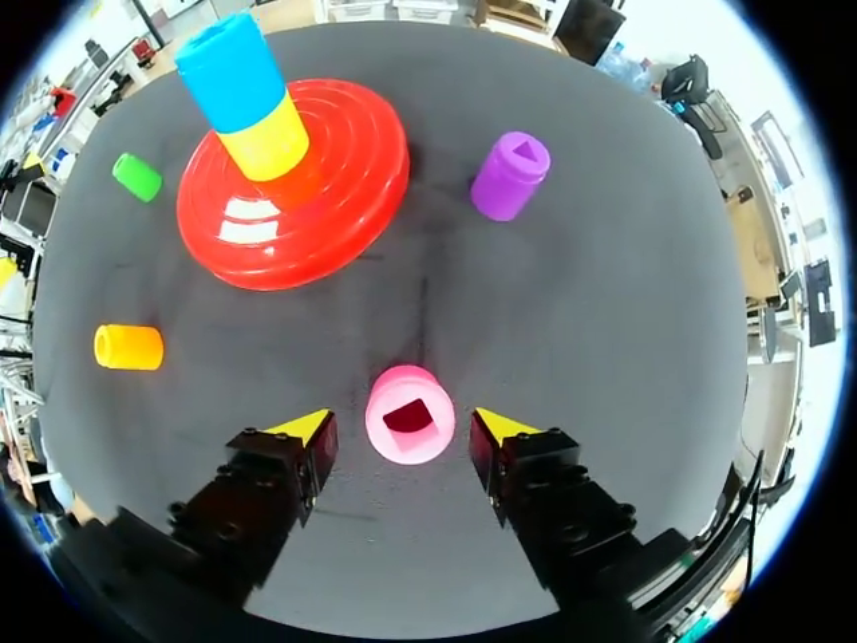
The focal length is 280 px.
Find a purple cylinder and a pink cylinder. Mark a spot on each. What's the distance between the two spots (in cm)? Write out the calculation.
Purple cylinder: pixel (516, 166), depth ≈ 12.0 cm
Pink cylinder: pixel (409, 409), depth ≈ 9.7 cm
Offset across the image ≈ 11.9 cm
Depth offset = 12.0 − 9.7 = 2.3 cm
Total distance = √(offset across the image² + depth offset²) = √(11.9² + 2.3²) = 12.1 cm
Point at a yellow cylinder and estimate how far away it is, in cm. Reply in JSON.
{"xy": [272, 146], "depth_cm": 11.8}
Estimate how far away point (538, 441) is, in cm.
7.6
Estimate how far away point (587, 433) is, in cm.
15.7
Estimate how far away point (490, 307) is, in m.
0.16
